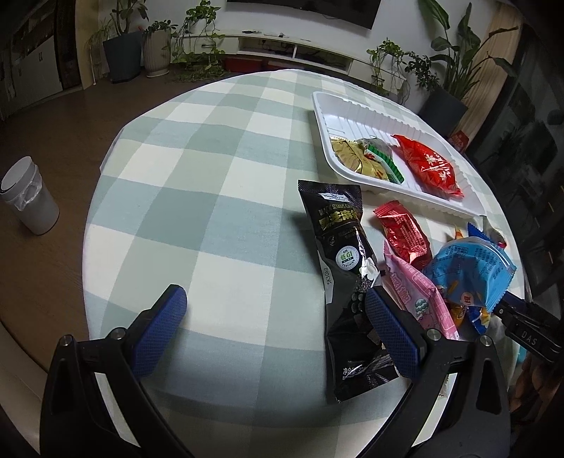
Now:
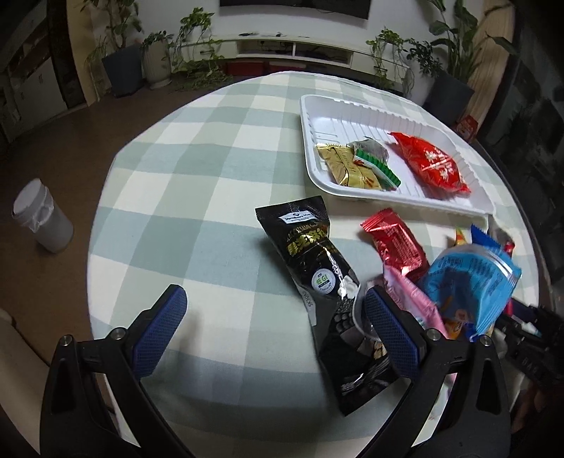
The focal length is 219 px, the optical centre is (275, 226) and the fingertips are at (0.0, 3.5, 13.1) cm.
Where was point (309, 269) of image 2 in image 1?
[336, 245]
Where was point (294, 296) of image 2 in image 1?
[314, 272]
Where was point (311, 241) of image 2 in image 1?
[343, 218]
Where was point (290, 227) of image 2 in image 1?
[327, 203]
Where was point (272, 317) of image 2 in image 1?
[289, 292]
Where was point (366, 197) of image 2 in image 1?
[380, 186]
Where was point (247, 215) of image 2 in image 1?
[263, 194]
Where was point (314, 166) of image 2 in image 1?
[332, 153]
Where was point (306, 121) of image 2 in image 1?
[320, 114]
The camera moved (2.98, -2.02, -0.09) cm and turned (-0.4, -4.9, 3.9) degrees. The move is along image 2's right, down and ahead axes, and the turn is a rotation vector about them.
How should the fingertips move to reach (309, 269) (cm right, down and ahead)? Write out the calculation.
Same point in image 1: (336, 245)
Lens distortion: small
Without the rotation = (336, 245) rotated by (0.4, 4.9, -3.9) degrees = (358, 239)
Parallax in x = 358 − 309 = 49 px
Pixels from centre = 358 − 275 = 83 px
Depth = (focal length × move right − pixels from centre × move ahead) / parallax = (219 × 2.98 − 83 × (-0.09)) / 49 = (652.62 − (-7.47)) / 49 = 660.09 / 49 = 13.5 cm
Right of the camera ≈ 2.2 cm
Down from the camera ≈ 2.8 cm
From the fingertips = (right, down, depth) − fingertips = (2.2, 2.8, 13.5) − (0.0, 3.5, 13.1) = (2.2, -0.7, 0.4) cm
Is that point where the fingertips would close? maybe
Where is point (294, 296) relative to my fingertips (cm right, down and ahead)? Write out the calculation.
Same point in image 1: (314, 272)
Lens distortion: small
Without the rotation = (314, 272) rotated by (0.4, 4.9, -3.9) degrees = (337, 268)
Parallax in x = 337 − 294 = 43 px
Pixels from centre = 337 − 275 = 62 px
Depth = (focal length × move right − pixels from centre × move ahead) / parallax = (219 × 2.98 − 62 × (-0.09)) / 43 = (652.62 − (-5.58)) / 43 = 658.2 / 43 = 15.3 cm
Right of the camera ≈ 1.4 cm
Down from the camera ≈ 5.1 cm
From the fingertips = (right, down, depth) − fingertips = (1.4, 5.1, 15.3) − (0.0, 3.5, 13.1) = (1.4, 1.6, 2.2) cm
Is that point where the fingertips would close? no
